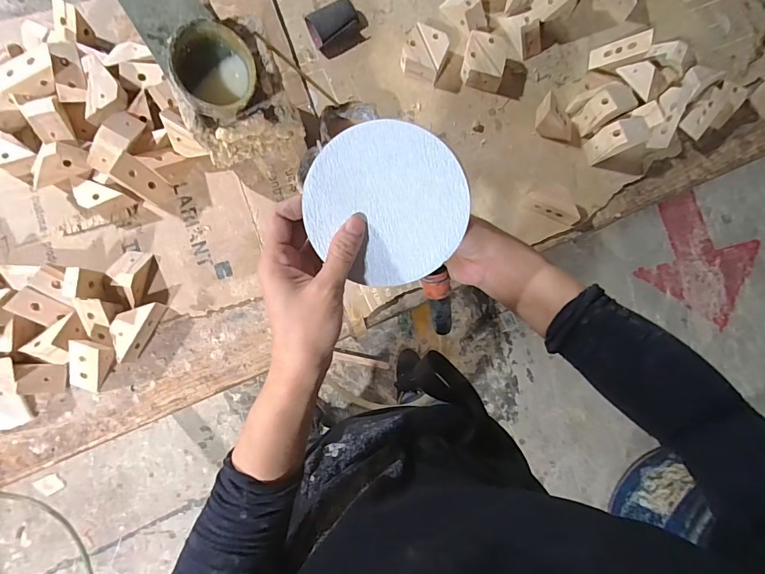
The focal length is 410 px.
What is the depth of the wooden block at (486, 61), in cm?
62.8
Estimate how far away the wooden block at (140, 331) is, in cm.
53.7
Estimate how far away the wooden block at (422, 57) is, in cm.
62.9
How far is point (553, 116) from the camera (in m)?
0.590
